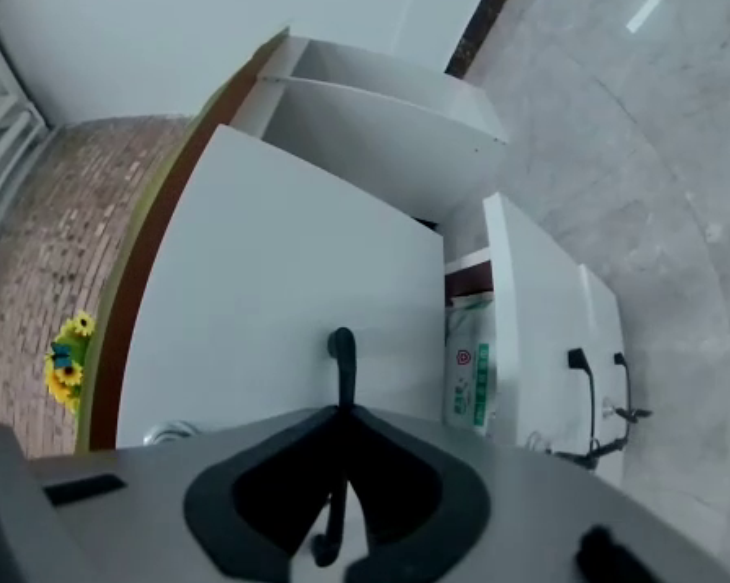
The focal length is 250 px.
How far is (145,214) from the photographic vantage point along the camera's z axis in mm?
232

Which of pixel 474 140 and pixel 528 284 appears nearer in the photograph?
pixel 528 284

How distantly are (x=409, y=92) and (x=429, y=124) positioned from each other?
11.38 inches

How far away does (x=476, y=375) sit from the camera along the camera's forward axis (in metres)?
0.229

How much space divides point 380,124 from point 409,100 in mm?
309

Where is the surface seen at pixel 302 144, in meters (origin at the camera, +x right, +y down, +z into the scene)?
(-0.182, -0.443, 0.656)

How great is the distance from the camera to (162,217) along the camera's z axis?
0.269 m

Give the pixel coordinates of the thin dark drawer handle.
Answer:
[341, 357]

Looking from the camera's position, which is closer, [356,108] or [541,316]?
[541,316]

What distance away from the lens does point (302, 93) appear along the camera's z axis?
0.504m

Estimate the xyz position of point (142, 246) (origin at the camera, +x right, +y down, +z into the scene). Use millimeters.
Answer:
(-280, -57, 239)

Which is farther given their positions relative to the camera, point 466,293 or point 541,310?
point 466,293

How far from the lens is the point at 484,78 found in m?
0.709

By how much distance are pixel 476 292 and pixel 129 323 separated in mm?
430

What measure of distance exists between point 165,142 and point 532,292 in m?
1.576

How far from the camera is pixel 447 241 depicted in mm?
940

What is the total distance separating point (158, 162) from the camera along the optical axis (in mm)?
881

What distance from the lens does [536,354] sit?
0.116m
